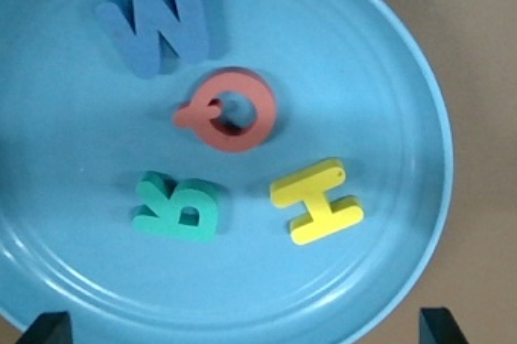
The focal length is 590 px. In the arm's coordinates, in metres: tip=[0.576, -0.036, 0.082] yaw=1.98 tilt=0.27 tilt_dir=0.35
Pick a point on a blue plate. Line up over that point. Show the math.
Blue plate: pixel (41, 131)
Going straight down, the gripper lands at: (260, 175)
Offset right in the image ≈ -0.085 m
Offset up in the image ≈ 0.020 m
Image right, in the arm's axes = (cos(yaw), sin(yaw)) = (cos(1.98), sin(1.98)) = (-0.398, 0.917)
Image up, in the arm's axes = (-sin(yaw), cos(yaw)) = (-0.917, -0.398)
Move = offset right × image right + offset up × image up = -0.085 × (-0.398, 0.917) + 0.020 × (-0.917, -0.398) = (0.015, -0.086) m
Target = tip + move = (0.576, -0.036) + (0.015, -0.086) = (0.591, -0.122) m
Distance to move = √(0.015² + (-0.086)²) = 0.087 m
Lined up to begin with (within 0.02 m)? 0.087 ≥ 0.02, so no
